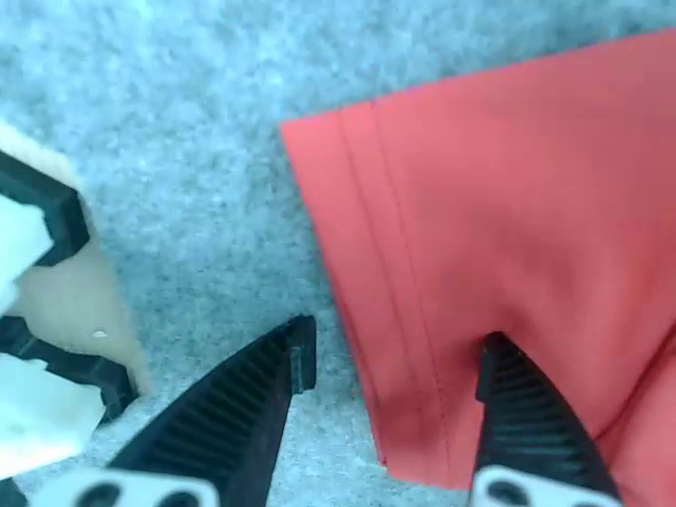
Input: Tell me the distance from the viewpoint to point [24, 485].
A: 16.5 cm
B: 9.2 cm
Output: A
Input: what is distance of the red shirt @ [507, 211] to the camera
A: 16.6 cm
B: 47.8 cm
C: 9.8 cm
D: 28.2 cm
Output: C
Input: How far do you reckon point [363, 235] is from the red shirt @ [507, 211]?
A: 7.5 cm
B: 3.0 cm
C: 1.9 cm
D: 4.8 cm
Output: B
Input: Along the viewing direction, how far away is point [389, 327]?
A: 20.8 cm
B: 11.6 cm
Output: B
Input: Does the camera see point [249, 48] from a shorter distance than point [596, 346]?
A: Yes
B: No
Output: A
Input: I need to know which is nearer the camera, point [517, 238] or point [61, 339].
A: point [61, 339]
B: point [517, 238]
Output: B
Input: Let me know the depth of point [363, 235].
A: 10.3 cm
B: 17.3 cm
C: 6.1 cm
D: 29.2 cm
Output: A
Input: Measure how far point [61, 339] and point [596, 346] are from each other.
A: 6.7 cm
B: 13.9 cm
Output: B
